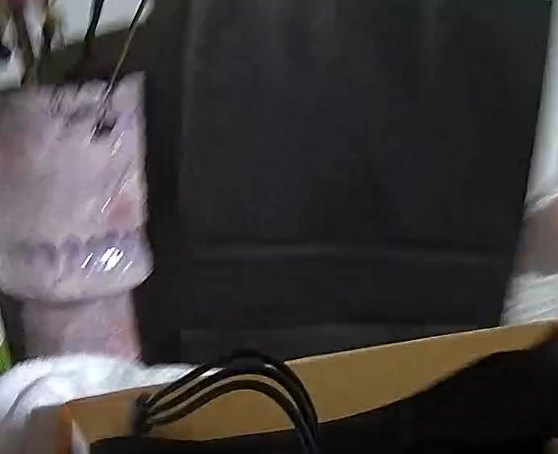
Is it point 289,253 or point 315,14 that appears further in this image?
point 289,253

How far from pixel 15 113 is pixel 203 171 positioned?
0.429 feet

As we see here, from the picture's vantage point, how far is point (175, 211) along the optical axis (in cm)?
41.3

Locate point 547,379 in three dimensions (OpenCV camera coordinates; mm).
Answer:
(179, 97, 364)

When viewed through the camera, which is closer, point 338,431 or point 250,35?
point 338,431

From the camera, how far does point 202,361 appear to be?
43.7 cm

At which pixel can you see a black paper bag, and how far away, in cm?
(356, 159), 40.7 cm

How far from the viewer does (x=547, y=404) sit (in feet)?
1.146

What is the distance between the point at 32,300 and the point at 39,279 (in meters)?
0.023

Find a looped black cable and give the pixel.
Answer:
(243, 379)

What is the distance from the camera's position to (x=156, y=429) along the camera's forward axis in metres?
0.319

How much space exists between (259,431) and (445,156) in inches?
8.74

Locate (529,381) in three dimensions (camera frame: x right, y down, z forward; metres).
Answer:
(0.164, 0.098, 0.362)

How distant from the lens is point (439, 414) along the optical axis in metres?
0.350

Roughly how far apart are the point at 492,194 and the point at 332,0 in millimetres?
175

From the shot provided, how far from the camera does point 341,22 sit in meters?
0.383

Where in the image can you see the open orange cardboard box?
(323,372)

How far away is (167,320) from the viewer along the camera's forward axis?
44.0 cm

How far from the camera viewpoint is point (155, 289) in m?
0.443
